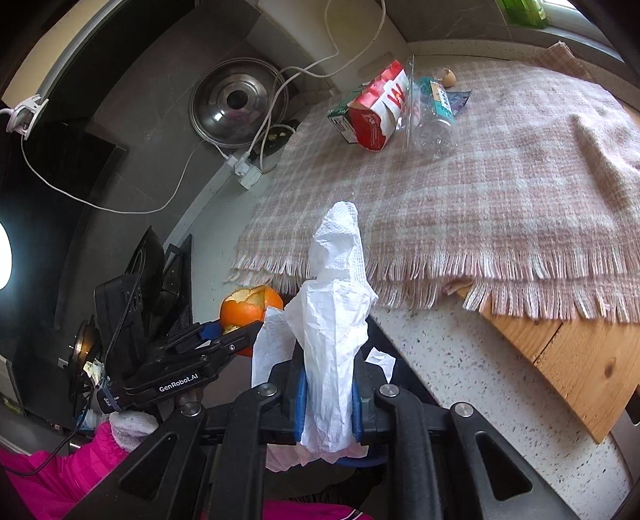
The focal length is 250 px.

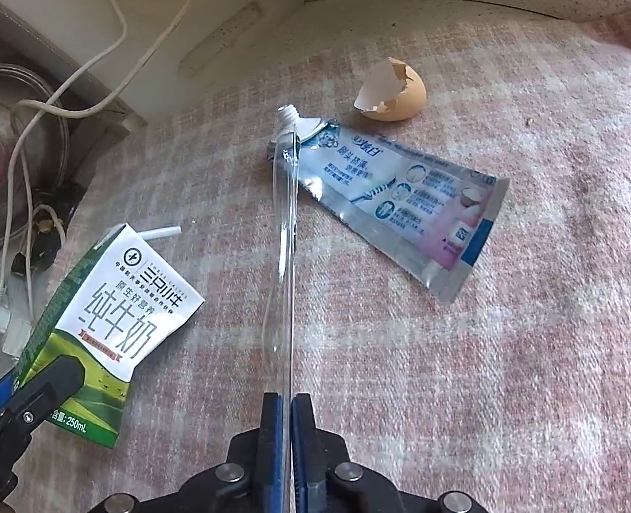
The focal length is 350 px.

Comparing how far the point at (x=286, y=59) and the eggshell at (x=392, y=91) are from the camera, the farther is the point at (x=286, y=59).
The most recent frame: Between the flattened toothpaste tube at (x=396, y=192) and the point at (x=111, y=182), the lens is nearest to the flattened toothpaste tube at (x=396, y=192).
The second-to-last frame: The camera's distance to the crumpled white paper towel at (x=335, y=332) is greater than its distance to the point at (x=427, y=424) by 1.1 inches.
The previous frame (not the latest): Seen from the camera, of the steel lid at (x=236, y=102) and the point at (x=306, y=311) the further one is the steel lid at (x=236, y=102).
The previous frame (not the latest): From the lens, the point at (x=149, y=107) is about 20.2 inches away.
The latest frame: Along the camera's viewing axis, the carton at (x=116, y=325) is 6.2 inches out.
